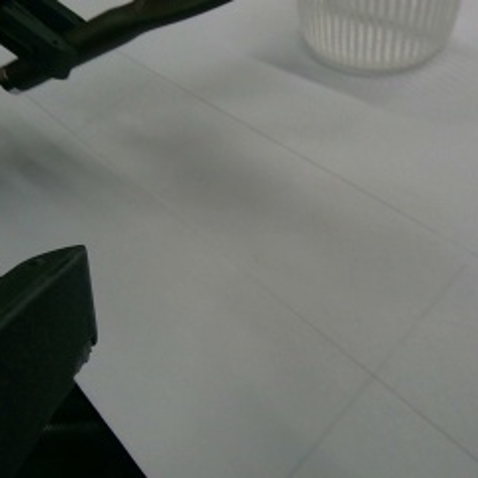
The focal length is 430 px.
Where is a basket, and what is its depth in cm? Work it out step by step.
Pixel: (379, 24)
Edges: (303, 36), (449, 36)
Apparent size = 449 - 303 = 146 px
Real size ≈ 11.3 cm
Depth = focal length × real size / apparent size = 430 × 11.3 / 146 = 33.3 cm
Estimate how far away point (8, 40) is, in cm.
23.0
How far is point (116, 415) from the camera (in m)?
0.223
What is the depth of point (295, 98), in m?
0.343
